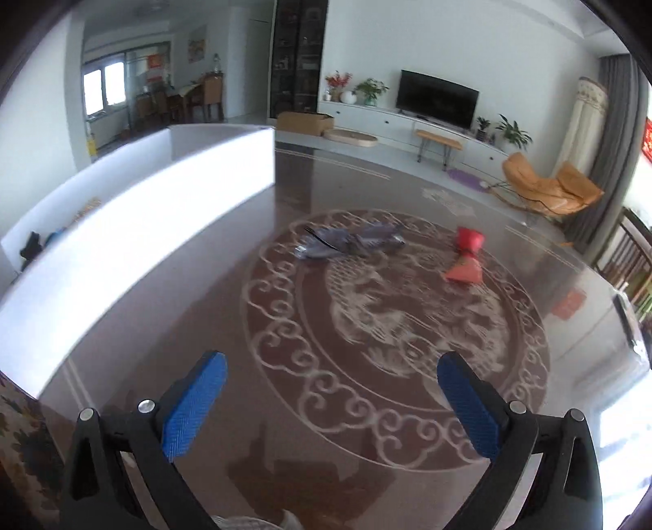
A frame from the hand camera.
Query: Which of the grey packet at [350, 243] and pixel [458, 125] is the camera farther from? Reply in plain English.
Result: Between pixel [458, 125] and the grey packet at [350, 243], the one that lies farther from the camera is pixel [458, 125].
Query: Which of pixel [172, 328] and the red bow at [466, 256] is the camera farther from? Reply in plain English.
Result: Between the red bow at [466, 256] and pixel [172, 328], the one that lies farther from the camera is the red bow at [466, 256].
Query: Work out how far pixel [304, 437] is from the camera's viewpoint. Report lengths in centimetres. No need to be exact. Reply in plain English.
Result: The camera is separated from pixel [304, 437] by 15 centimetres.
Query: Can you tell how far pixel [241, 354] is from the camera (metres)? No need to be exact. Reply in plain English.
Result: Seen from the camera, pixel [241, 354] lies at a depth of 0.19 metres.
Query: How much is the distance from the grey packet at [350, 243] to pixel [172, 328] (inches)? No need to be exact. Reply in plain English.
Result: The 3D distance between the grey packet at [350, 243] and pixel [172, 328] comes to 9 inches.
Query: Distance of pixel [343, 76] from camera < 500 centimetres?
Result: Yes.
